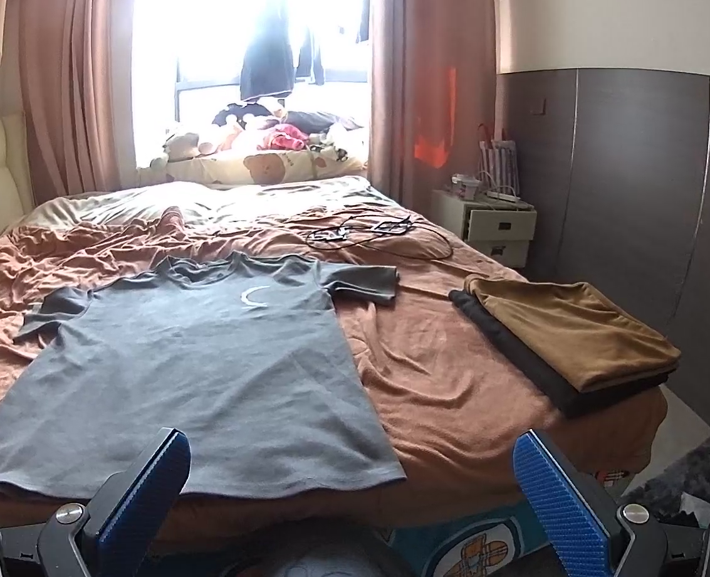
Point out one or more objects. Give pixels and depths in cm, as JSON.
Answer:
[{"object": "nightstand", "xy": [494, 223], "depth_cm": 171.4}]

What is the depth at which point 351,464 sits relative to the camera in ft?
1.17

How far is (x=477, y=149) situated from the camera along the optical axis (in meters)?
2.01

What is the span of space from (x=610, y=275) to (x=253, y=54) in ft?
7.20

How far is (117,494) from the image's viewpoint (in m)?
0.07

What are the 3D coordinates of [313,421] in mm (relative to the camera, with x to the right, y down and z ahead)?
(-46, 146, 413)

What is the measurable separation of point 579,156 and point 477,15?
3.316 ft

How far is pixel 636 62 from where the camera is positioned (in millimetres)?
1030

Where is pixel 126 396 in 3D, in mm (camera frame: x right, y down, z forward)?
(-304, 137, 442)

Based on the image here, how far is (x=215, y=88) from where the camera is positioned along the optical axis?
245.9cm

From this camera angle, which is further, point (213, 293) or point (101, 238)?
point (101, 238)

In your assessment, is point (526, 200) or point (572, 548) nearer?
point (572, 548)

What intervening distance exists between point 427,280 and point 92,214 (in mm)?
1280

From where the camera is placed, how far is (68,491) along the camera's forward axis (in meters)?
0.28

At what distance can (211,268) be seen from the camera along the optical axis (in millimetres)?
891

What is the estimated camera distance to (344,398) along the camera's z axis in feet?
1.47

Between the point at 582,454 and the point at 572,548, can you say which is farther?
the point at 582,454

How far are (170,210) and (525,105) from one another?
1.77 m
